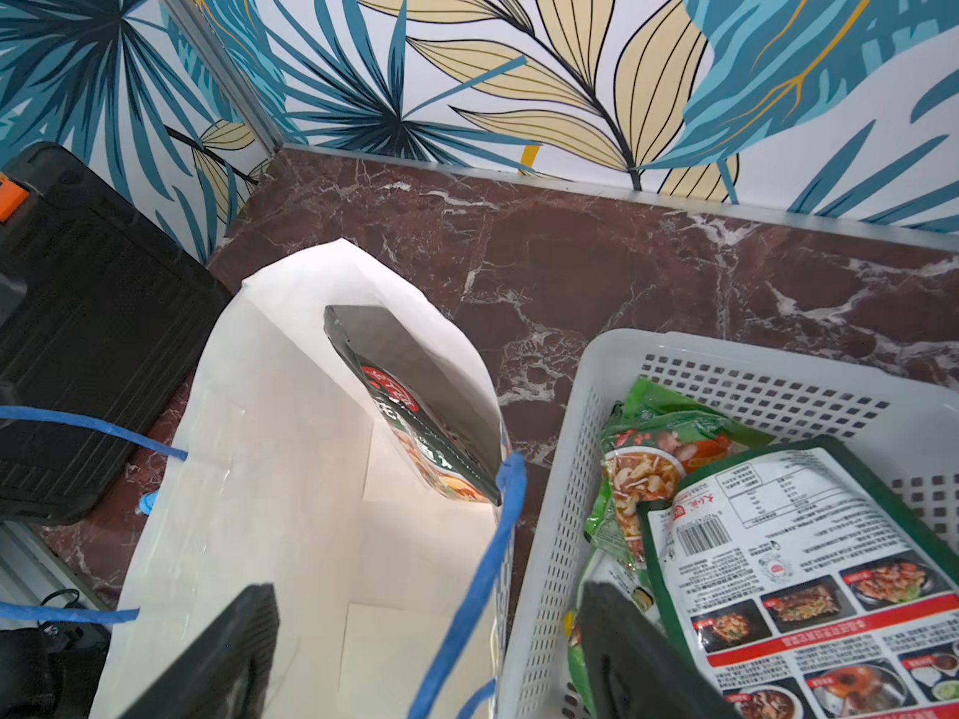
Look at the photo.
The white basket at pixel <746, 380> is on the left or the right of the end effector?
Right for the white basket at pixel <746, 380>.

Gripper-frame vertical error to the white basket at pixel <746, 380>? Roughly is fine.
It's 3 inches down in the gripper's frame.

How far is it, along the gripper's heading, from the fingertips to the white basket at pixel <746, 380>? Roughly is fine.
10 inches more.

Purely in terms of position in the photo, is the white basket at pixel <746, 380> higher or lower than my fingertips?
In the photo, the white basket at pixel <746, 380> appears higher than the fingertips.

